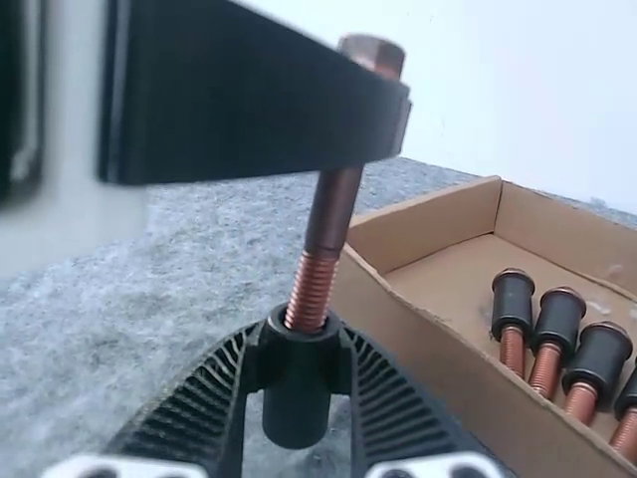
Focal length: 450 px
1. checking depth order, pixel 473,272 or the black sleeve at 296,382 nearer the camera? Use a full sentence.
Comparing how far pixel 473,272 and the black sleeve at 296,382 are from the camera, the nearer is the black sleeve at 296,382.
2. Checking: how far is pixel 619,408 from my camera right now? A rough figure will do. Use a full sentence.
Pixel 619,408 is at a depth of 17 centimeters.
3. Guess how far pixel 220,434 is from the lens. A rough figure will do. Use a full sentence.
Measured from the camera, pixel 220,434 is 8 centimeters away.
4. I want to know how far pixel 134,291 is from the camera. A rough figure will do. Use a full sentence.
Pixel 134,291 appears at a camera distance of 23 centimeters.
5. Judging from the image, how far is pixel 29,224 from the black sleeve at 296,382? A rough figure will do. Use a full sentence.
The 3D distance between pixel 29,224 and the black sleeve at 296,382 comes to 8 centimeters.
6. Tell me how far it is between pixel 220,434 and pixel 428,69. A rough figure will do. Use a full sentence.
Between pixel 220,434 and pixel 428,69, the distance is 40 centimeters.
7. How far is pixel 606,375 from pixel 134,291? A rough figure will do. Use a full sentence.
The Euclidean distance from pixel 606,375 to pixel 134,291 measures 22 centimeters.
